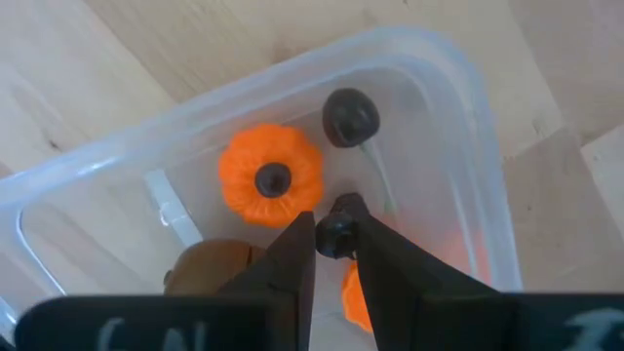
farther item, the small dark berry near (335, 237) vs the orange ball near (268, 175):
The orange ball
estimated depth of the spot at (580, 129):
15 centimeters
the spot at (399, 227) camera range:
17 centimeters
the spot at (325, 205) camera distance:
16 centimeters
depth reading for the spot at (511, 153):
15 centimeters
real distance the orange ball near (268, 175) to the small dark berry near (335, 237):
4 centimeters
